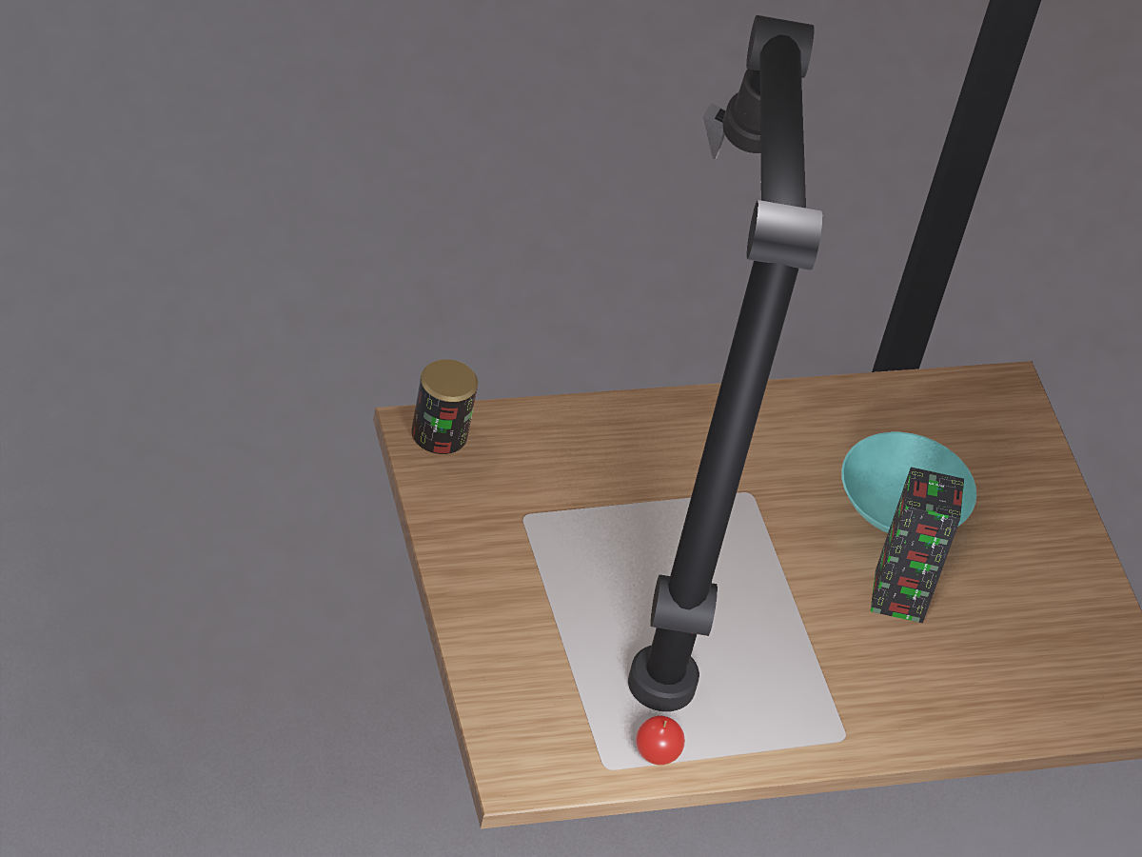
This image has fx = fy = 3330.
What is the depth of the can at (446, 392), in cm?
441.7
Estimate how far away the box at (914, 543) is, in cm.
414.9
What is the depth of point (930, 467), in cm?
441.4
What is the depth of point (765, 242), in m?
3.54
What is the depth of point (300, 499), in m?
5.47
